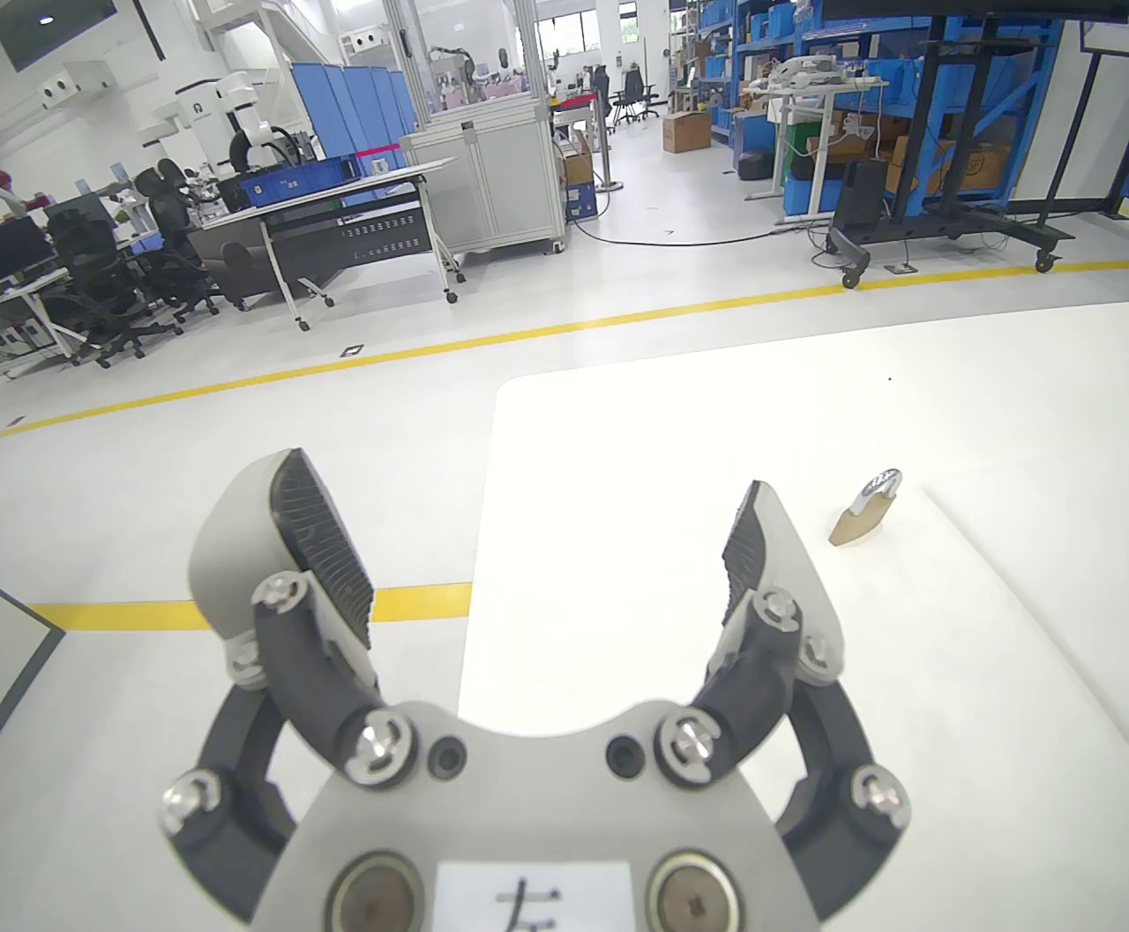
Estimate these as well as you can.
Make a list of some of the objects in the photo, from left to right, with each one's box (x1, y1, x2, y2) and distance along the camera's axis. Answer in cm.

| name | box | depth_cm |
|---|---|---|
| black office chair | [134, 169, 222, 323] | 322.3 |
| white desk | [202, 157, 463, 331] | 227.2 |
| blue plastic bin | [241, 155, 362, 207] | 221.5 |
| white desk | [459, 304, 1129, 932] | 37.0 |
| blue plastic bin | [565, 182, 597, 220] | 345.0 |
| cardboard box | [662, 111, 712, 154] | 474.0 |
| white desk | [744, 76, 887, 225] | 256.6 |
| blue plastic bin | [750, 13, 768, 41] | 327.0 |
| blue plastic bin | [783, 172, 842, 215] | 267.3 |
| black rolling stand | [826, 16, 1073, 288] | 198.5 |

